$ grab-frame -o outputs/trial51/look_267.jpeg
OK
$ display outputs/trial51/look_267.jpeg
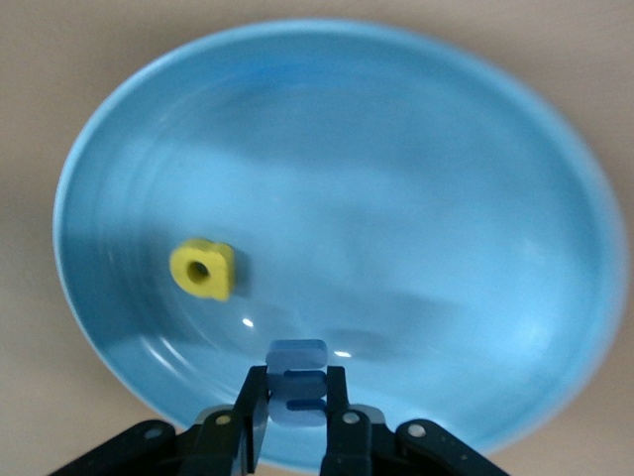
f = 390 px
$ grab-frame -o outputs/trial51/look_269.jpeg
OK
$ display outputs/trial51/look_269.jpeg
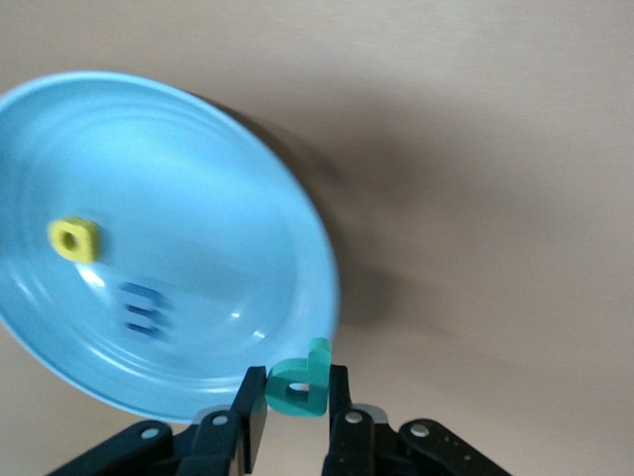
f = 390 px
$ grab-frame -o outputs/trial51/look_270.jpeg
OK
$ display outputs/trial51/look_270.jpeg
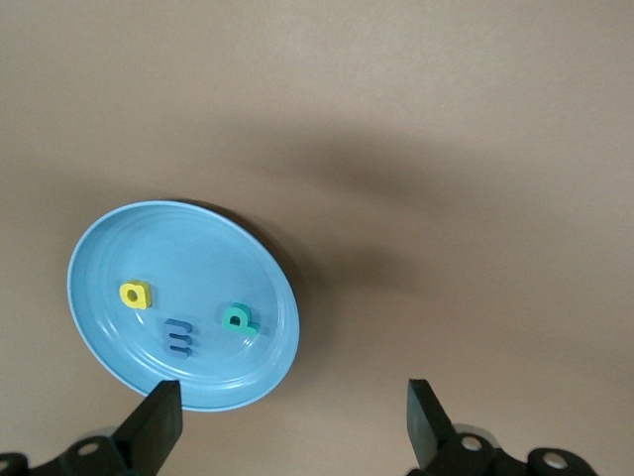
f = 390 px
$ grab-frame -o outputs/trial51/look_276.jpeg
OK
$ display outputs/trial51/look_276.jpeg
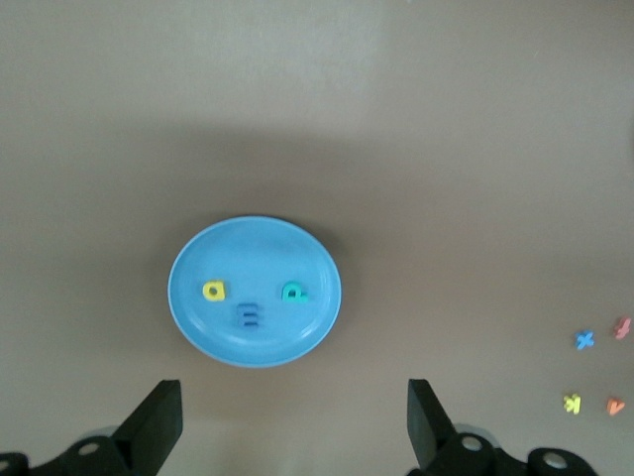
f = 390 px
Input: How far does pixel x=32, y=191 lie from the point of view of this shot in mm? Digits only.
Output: 397
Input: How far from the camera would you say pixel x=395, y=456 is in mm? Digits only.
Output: 599
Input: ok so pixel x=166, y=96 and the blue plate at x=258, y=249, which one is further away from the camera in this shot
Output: blue plate at x=258, y=249
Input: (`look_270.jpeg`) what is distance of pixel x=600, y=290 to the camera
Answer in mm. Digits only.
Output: 286
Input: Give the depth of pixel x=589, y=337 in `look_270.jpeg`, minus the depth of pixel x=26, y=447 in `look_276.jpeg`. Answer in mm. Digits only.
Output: -221
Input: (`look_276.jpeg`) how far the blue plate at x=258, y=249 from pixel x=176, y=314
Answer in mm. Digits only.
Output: 120
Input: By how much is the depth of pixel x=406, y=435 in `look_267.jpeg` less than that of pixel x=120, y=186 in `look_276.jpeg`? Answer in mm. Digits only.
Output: 297
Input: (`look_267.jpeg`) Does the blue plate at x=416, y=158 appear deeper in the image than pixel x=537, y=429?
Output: No.
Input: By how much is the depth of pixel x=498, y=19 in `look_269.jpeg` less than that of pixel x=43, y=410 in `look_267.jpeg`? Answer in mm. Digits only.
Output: 88
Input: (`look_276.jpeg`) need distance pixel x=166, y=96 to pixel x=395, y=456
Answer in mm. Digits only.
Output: 594
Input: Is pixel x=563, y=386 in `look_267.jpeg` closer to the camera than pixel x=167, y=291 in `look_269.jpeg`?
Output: Yes.
